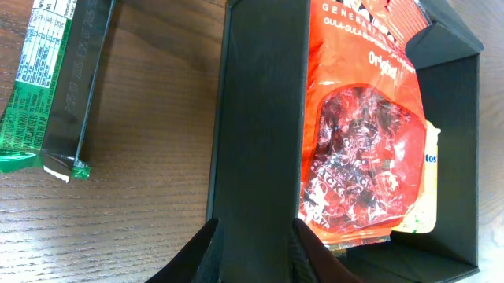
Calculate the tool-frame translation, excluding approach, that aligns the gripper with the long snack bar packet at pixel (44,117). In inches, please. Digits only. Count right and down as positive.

-3.5, -1.3

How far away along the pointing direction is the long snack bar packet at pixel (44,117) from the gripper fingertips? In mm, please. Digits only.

32

